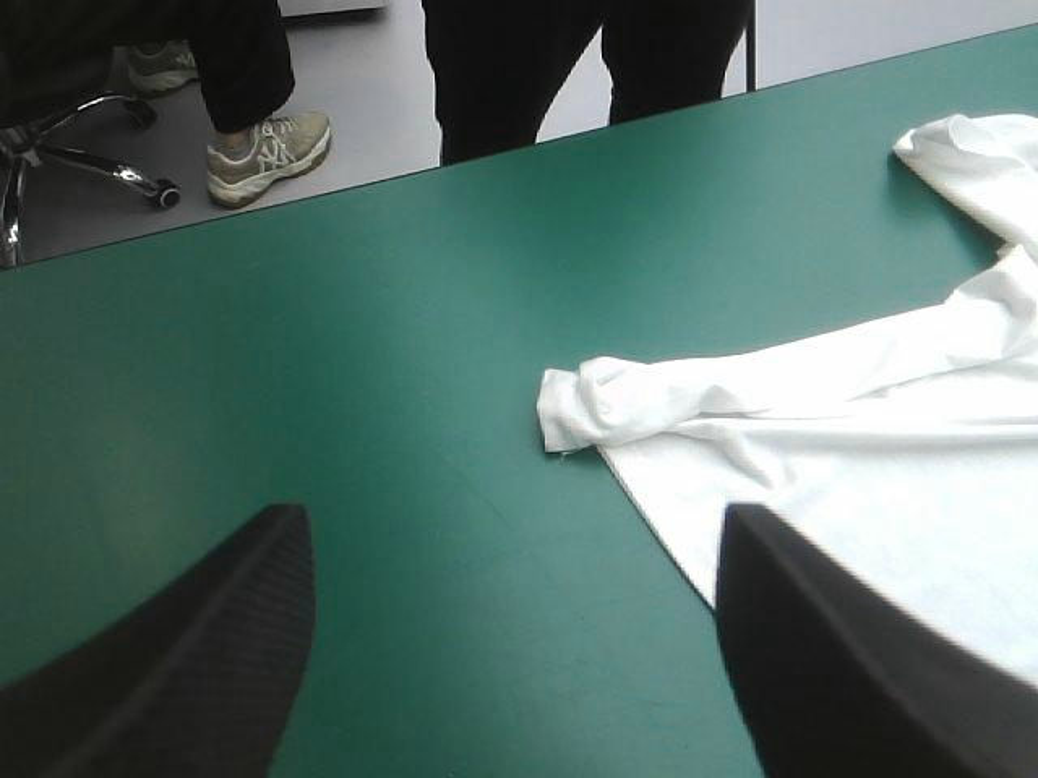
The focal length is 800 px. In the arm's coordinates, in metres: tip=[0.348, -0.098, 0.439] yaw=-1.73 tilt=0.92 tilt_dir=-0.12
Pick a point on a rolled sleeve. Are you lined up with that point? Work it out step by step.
Rolled sleeve: at (591, 406)
Going straight down, the gripper lands at: (564, 764)
Error right in the picture ≈ 0.030 m
Error up in the picture ≈ 0.201 m
Picture right, in the arm's axes = (cos(yaw), sin(yaw)) = (cos(-1.73), sin(-1.73)) = (-0.159, -0.987)
Picture up, in the arm's axes = (-sin(yaw), cos(yaw)) = (0.987, -0.159)
Move = error right * picture right + error up * picture up = 0.030 * (-0.159, -0.987) + 0.201 * (0.987, -0.159) = (0.194, -0.062) m
Goal = tip + move = (0.348, -0.098) + (0.194, -0.062) = (0.542, -0.160) m
Length of the move = sqrt(0.194^2 + (-0.062)^2) = 0.204 m
Lined up (within 0.02 m)? 0.204 >= 0.02, so no
